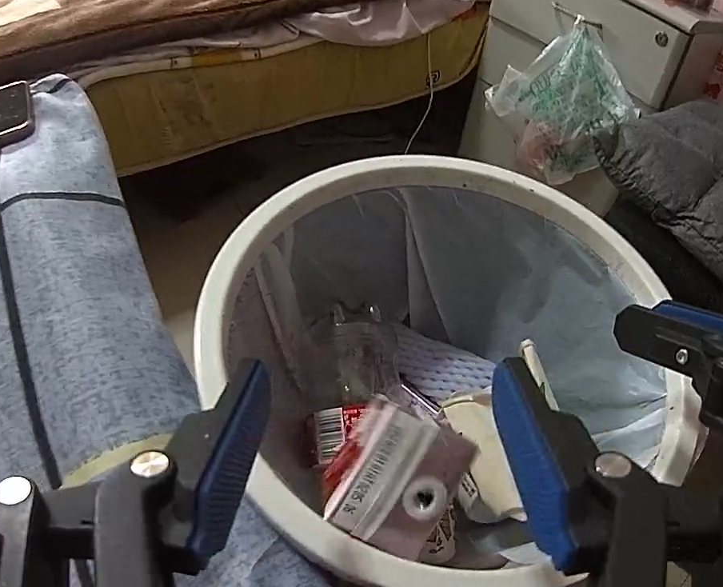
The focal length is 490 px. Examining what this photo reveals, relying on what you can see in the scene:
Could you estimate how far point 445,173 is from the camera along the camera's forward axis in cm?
28.4

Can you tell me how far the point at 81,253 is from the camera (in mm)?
211

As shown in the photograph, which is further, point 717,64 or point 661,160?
point 717,64

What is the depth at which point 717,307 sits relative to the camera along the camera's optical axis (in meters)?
0.39

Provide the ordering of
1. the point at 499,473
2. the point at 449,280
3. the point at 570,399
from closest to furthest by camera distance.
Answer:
the point at 499,473, the point at 570,399, the point at 449,280

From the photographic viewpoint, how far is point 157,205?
92.6 centimetres

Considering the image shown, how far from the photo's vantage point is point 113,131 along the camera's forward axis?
617 millimetres

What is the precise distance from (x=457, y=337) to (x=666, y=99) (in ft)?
1.92

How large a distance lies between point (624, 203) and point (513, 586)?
1.493ft

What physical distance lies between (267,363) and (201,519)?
0.19 meters

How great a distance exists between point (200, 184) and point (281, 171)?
0.18 meters

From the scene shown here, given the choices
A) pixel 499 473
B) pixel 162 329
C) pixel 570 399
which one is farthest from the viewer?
pixel 570 399

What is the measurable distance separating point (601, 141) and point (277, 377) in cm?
40.4

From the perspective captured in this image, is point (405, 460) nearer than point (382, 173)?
Yes

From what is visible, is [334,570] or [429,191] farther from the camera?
[429,191]

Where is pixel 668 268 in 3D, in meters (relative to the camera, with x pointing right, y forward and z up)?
(0.308, 0.427, 0.019)

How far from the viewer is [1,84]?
0.48m

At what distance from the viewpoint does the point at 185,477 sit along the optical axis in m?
0.08

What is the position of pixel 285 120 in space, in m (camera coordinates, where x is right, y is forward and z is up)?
(-0.126, 0.768, 0.282)

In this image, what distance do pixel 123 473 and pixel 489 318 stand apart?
0.29 metres

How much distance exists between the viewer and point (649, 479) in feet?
0.22

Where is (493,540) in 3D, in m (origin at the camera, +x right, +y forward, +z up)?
(0.072, 0.249, -0.142)

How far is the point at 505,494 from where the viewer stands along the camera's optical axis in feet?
0.76
